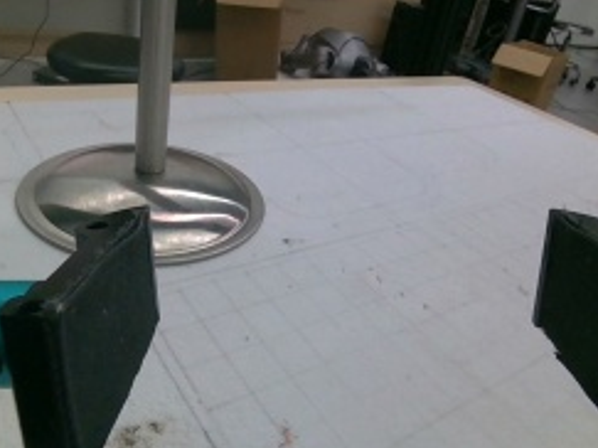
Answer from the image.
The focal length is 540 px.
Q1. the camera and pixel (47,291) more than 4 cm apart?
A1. yep

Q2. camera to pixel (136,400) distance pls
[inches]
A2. That's 8.3 in.

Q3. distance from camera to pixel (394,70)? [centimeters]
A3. 326.7 cm or so.

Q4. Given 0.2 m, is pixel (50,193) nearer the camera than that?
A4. nope

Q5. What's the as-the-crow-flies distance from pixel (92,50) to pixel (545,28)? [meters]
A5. 3.256 m or so.

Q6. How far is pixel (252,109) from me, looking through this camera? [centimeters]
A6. It's 51.1 cm away.

